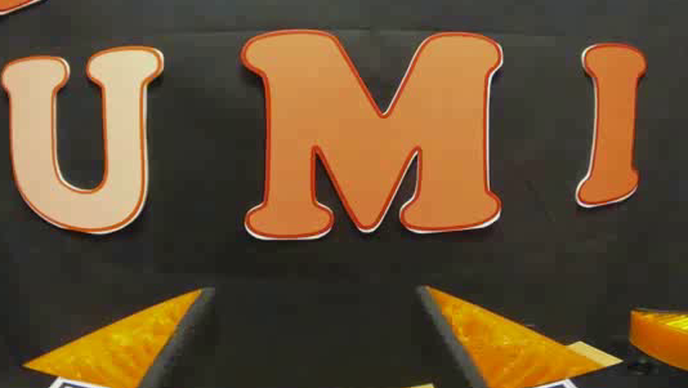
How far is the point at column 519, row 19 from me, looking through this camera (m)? 0.541
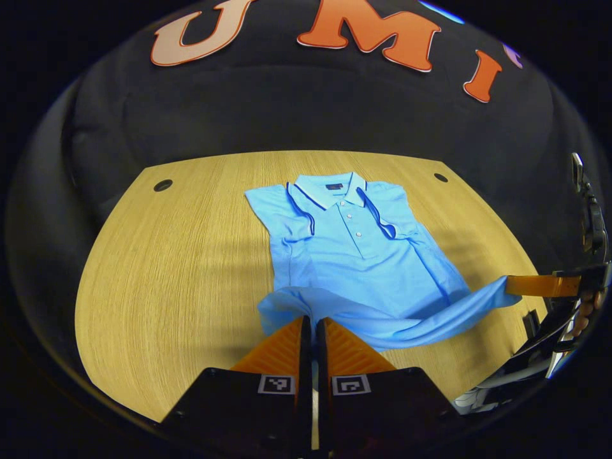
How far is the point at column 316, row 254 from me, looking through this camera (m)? 0.316
